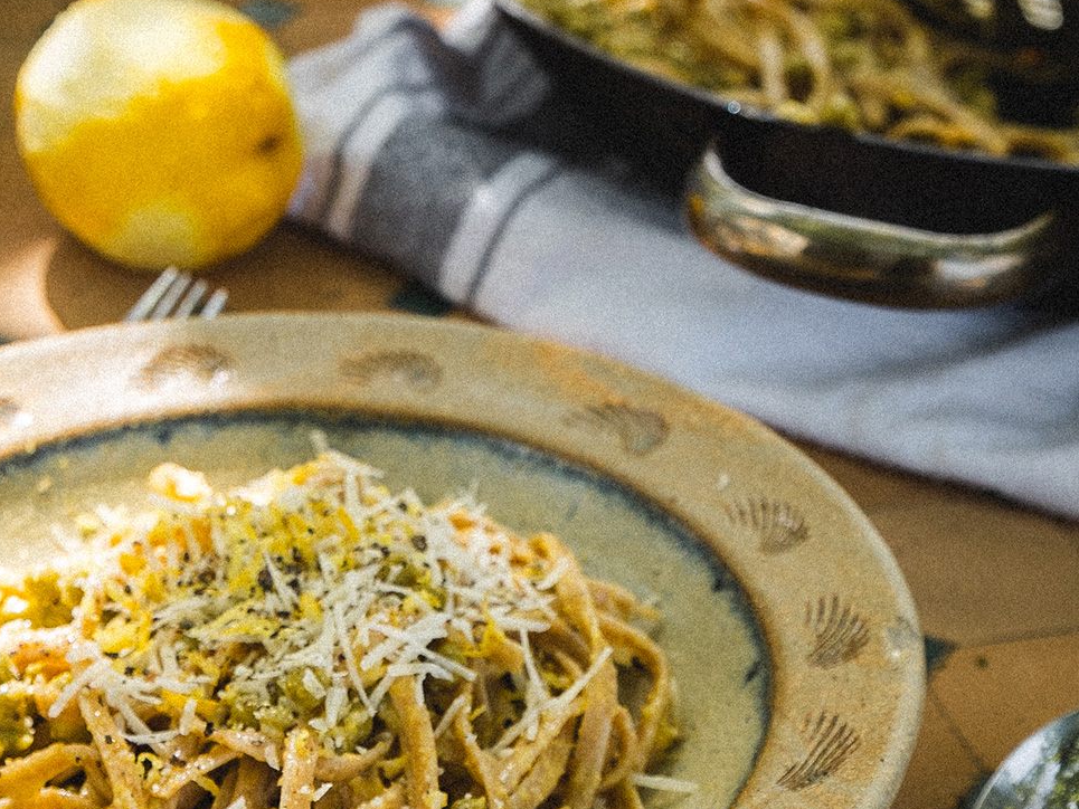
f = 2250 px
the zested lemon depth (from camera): 59.9 centimetres
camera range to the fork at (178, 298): 60.9 centimetres
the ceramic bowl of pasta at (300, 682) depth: 44.0 centimetres
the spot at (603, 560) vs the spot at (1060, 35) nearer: The spot at (603, 560)
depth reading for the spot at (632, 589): 49.3 centimetres
